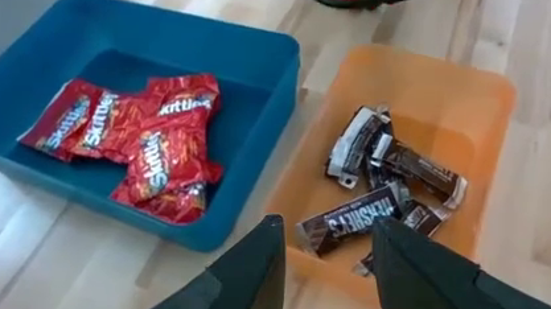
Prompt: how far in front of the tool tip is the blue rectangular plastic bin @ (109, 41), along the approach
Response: about 37.3 cm

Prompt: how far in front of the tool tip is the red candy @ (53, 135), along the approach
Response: about 27.4 cm

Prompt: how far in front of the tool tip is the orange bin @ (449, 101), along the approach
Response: about 25.3 cm

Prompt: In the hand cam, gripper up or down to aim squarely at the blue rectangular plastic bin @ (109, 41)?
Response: up

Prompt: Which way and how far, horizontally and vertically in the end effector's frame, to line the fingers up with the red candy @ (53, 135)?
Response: left by 22.7 cm, down by 5.7 cm

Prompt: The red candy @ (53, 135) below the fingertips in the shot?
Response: no

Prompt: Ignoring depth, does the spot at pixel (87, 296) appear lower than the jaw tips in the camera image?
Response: yes

